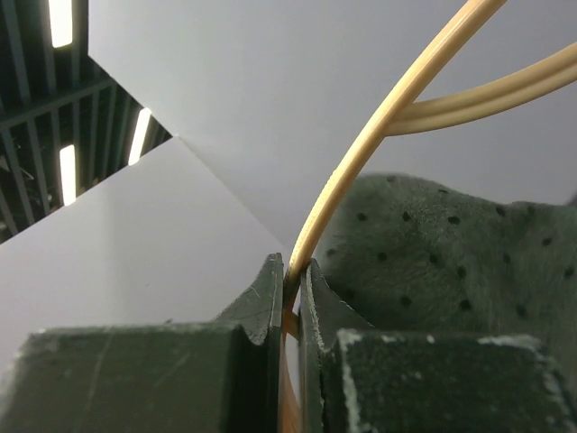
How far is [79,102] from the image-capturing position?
2.389 m

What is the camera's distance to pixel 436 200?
166 mm

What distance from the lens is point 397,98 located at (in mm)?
103

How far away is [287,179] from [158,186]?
0.940 feet

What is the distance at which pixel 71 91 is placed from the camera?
7.087ft

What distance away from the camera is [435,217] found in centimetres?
16.2

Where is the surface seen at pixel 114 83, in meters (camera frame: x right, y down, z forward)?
(-1.239, -0.949, 2.405)

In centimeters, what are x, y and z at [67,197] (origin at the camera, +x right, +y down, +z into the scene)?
(-217.3, -23.7, 333.6)

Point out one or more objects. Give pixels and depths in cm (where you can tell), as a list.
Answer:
- hanger (389, 116)
- skirt (433, 252): 15.9 cm

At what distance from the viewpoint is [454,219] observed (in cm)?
16.2

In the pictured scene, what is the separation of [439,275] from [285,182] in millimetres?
574

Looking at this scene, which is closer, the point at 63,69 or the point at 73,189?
the point at 63,69

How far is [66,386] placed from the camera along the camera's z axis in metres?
0.031

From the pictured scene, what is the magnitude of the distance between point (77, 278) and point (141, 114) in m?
2.920

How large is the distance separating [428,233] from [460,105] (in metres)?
0.070

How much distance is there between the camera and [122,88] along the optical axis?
2.637 m

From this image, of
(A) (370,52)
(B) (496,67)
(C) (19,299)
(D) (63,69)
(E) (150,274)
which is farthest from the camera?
(D) (63,69)

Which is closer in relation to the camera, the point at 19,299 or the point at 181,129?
the point at 19,299
